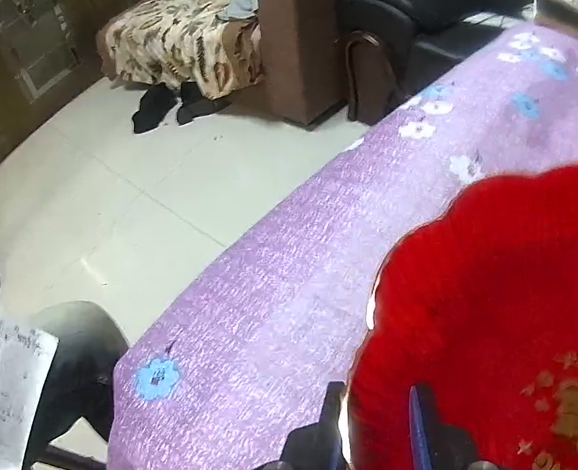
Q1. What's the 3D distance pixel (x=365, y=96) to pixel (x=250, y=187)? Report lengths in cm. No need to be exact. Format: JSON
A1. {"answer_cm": 50}

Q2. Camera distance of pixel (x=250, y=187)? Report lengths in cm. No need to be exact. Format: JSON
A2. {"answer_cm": 135}

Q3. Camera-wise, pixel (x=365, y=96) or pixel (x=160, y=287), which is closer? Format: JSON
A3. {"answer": "pixel (x=160, y=287)"}

